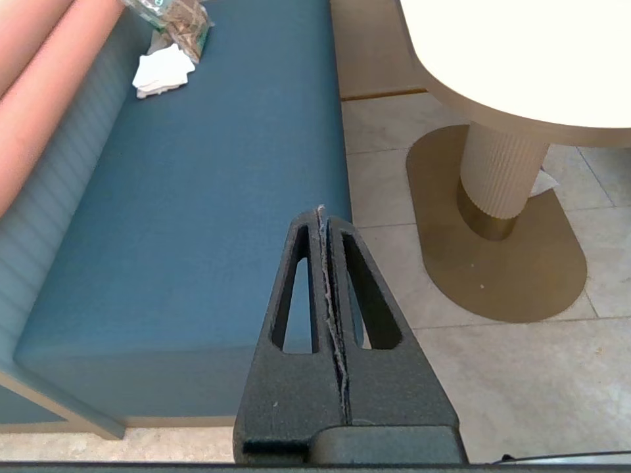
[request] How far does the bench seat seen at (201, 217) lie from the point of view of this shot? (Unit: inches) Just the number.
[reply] 29.2
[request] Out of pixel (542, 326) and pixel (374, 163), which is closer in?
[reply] pixel (542, 326)
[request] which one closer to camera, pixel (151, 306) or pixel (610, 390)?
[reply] pixel (151, 306)
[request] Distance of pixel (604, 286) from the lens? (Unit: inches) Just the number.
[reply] 47.3
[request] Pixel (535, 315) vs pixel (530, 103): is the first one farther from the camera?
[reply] yes
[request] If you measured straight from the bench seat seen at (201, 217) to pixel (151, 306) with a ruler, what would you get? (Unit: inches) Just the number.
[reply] 7.2
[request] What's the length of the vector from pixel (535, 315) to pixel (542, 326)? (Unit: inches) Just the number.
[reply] 1.3
